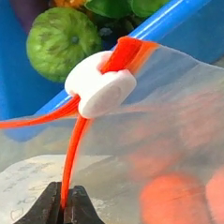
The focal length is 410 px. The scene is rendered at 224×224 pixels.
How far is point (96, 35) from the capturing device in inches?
16.38

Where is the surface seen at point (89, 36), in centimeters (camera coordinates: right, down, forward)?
(-2.3, -7.3, 40.6)

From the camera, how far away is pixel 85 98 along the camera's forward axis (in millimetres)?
101

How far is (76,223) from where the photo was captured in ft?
0.335

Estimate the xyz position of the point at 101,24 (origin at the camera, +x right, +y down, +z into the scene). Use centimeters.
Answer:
(-1.2, -9.0, 43.2)

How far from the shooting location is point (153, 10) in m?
0.348

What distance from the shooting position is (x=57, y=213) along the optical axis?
11.6cm

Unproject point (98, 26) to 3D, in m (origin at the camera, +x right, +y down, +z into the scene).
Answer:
(-0.015, -0.088, 0.435)

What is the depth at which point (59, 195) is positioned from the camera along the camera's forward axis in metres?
0.132

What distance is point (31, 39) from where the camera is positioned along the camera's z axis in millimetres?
394

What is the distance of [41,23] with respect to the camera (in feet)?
1.284

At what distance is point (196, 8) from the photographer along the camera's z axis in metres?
0.285
